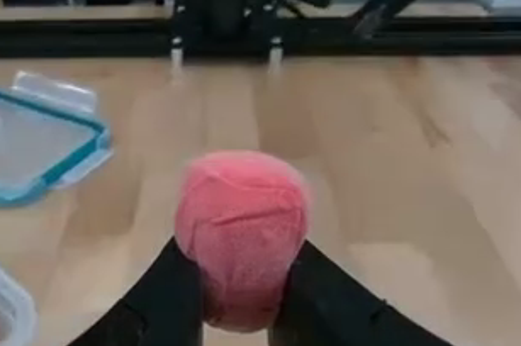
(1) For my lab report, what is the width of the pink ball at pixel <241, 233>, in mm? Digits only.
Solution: 21
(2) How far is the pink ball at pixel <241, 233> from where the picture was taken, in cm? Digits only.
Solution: 8.7
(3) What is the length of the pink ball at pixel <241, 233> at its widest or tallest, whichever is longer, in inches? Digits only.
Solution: 1.2
